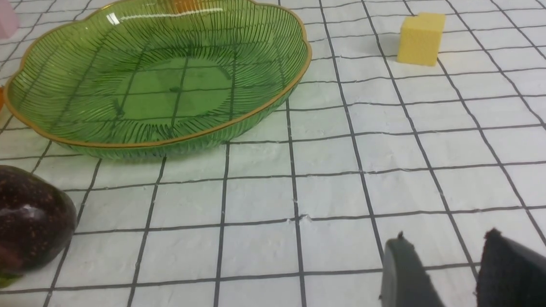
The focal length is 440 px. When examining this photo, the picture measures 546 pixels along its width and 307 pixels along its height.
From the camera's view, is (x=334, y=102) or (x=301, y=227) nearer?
(x=301, y=227)

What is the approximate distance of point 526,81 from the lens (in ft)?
1.230

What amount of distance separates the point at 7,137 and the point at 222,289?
242 mm

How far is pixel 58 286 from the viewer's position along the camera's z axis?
0.251 metres

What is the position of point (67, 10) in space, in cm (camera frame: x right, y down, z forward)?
(-25.5, -17.7, 55.4)

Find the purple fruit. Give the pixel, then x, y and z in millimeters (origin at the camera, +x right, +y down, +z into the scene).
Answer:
(12, 220), at (-136, 35, 231)

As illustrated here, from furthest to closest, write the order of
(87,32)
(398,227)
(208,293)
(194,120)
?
(87,32), (194,120), (398,227), (208,293)

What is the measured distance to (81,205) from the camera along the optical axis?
0.298 meters

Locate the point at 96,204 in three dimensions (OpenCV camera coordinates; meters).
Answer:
(-0.119, 0.035, 0.298)

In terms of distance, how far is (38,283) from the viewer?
9.97 inches

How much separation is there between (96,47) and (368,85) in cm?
26.5

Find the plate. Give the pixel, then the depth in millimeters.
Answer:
(267, 103), 309 millimeters

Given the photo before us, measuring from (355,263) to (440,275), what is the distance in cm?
4.6

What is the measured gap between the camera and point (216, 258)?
10.15 inches

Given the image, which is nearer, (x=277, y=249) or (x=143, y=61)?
(x=277, y=249)

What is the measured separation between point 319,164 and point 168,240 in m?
0.116

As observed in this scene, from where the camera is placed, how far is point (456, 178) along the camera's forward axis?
0.962ft

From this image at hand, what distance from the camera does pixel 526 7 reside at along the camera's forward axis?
480 mm

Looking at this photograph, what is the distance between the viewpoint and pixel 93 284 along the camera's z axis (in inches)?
9.84
